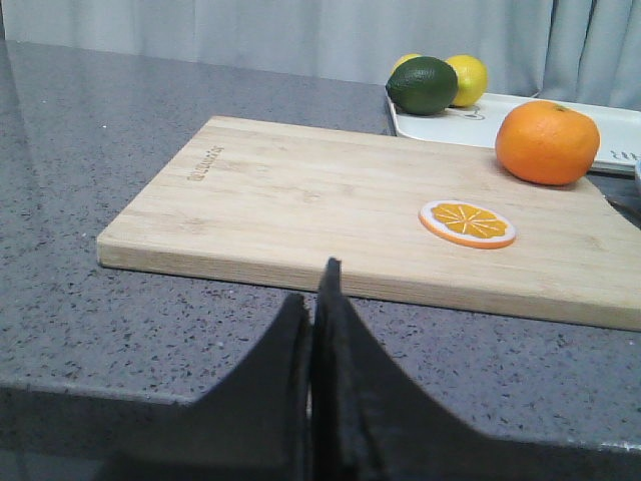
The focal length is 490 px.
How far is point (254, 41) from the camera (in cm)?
74.7
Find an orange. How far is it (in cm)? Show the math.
Location: (548, 142)
Edge pixels: (531, 181), (562, 105)
Span in the image = sqrt((562 - 531)^2 + (181 - 105)^2) = 82 px
Real span ≈ 6.2 cm
Depth = focal length * real span / span in the image = 490 * 6.2 / 82 = 37.0 cm
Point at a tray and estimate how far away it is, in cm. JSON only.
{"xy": [473, 125], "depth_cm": 58.9}
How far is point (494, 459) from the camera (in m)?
0.060
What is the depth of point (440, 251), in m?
0.278
